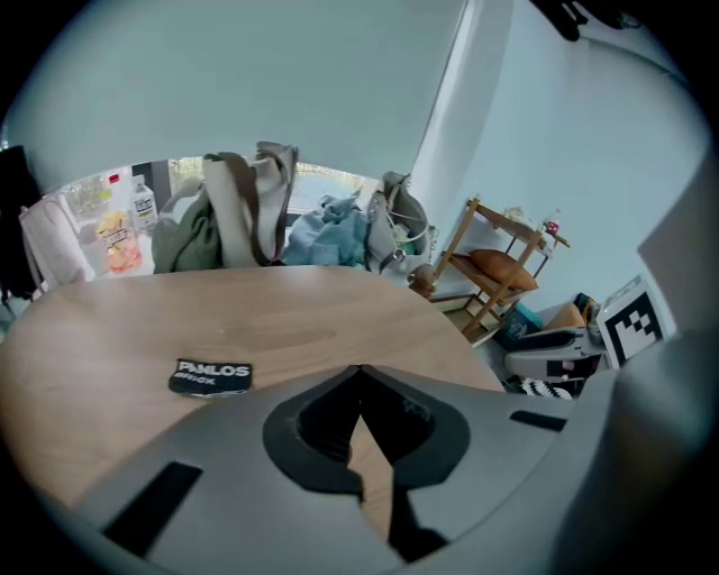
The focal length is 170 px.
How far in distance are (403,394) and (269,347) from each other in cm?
19.2

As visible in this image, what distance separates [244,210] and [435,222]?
1.863 feet

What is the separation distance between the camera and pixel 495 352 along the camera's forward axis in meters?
0.982

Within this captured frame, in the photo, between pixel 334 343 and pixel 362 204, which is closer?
pixel 334 343

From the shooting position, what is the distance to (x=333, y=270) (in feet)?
1.186

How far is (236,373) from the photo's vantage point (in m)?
0.161

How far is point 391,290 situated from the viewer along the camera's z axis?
374 millimetres

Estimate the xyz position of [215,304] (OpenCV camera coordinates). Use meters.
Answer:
(-0.214, 0.027, 0.212)

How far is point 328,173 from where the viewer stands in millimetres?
457

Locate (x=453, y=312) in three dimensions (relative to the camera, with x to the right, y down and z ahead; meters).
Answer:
(0.687, 0.185, 1.116)

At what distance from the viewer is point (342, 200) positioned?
0.447 meters

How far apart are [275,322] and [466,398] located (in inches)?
9.34

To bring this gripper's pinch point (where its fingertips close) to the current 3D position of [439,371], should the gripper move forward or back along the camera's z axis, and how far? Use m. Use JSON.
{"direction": "forward", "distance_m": 0.139}

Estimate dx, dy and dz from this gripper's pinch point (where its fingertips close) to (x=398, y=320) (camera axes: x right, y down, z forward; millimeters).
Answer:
(69, 10, 201)

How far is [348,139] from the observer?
16.01 inches

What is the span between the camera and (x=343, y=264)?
425 mm

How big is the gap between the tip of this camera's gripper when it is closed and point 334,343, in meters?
0.136

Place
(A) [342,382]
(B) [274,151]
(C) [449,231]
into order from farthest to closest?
1. (C) [449,231]
2. (B) [274,151]
3. (A) [342,382]

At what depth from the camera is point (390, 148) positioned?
469mm

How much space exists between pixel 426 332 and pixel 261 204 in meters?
0.429

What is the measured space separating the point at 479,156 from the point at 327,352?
0.683 metres

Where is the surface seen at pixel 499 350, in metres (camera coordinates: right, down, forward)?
(1.048, 0.474, 0.996)

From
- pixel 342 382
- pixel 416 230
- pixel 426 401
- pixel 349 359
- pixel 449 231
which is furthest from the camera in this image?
pixel 449 231

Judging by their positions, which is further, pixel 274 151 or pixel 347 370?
pixel 274 151

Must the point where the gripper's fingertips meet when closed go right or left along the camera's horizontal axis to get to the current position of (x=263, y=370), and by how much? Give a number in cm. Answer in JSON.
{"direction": "left", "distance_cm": 12.1}

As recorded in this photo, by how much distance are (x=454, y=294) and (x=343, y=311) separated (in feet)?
3.382

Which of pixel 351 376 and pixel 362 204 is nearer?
pixel 351 376
